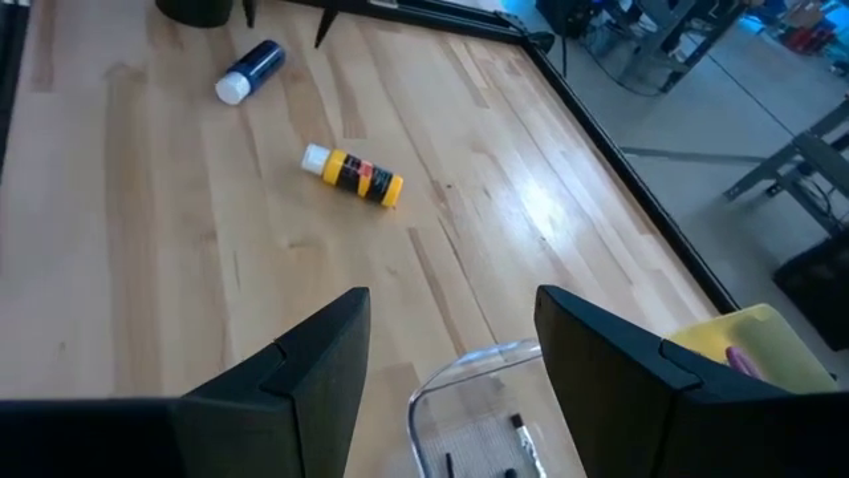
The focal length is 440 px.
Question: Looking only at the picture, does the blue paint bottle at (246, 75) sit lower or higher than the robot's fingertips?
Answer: higher

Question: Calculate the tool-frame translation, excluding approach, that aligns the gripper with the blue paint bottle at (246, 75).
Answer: left: 0.197 m, then up: 0.054 m

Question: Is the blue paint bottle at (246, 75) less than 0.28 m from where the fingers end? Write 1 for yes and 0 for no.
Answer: 0

